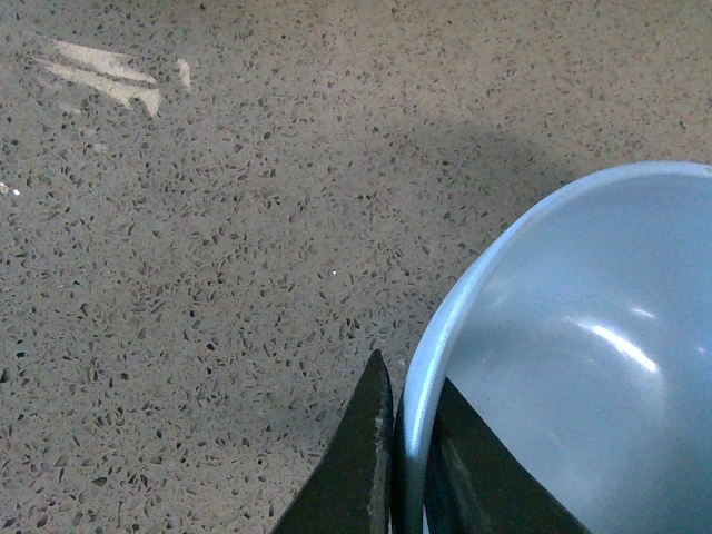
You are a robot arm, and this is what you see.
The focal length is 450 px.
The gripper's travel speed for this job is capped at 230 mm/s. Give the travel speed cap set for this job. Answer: 230 mm/s
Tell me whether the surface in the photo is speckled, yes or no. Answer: Yes, it is.
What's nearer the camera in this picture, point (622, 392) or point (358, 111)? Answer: point (622, 392)
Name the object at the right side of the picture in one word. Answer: Bowl
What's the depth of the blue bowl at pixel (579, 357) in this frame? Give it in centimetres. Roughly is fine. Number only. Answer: 13
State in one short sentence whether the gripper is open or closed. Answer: The gripper looks nearly closed, with its fingers on either side of the rim.
